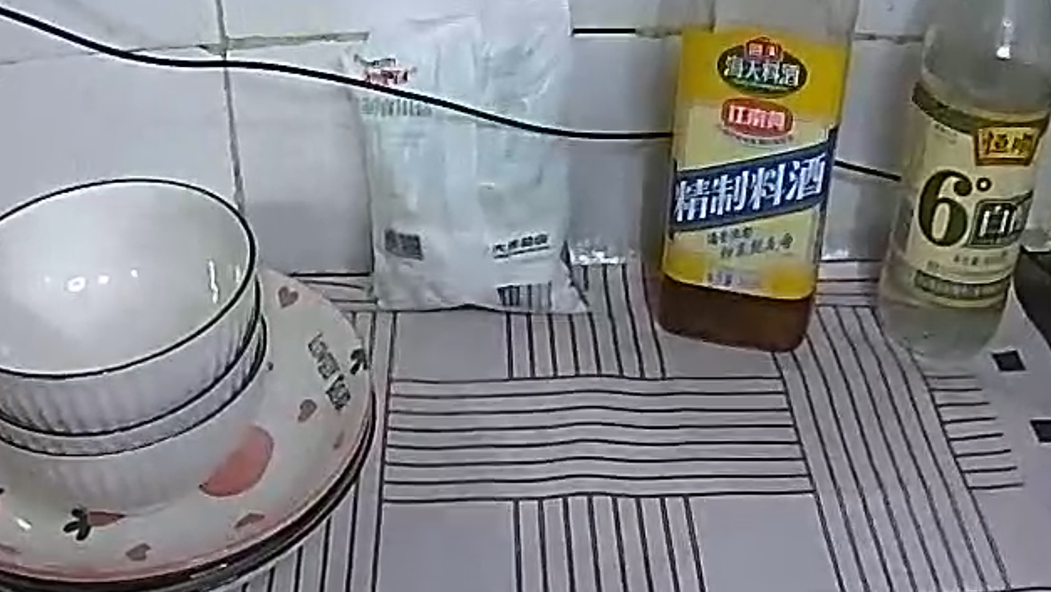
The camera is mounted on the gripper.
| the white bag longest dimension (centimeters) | 13.6 |
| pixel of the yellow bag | not in the image |
